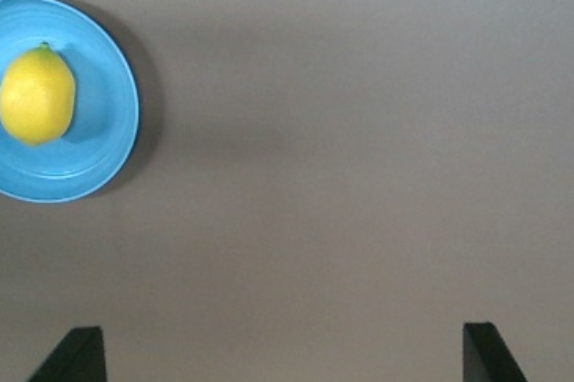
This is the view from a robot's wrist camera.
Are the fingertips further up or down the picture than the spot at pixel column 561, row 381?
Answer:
The fingertips are further up in the picture.
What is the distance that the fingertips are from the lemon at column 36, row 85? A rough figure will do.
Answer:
The lemon at column 36, row 85 lies roughly 43 centimeters from the fingertips.
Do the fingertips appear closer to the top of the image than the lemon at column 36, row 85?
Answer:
No.
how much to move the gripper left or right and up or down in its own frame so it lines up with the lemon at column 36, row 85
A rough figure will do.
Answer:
In the gripper's frame, pointing the fingers straight at the lemon at column 36, row 85 calls for a shift of 23 centimeters to the left and 4 centimeters up.
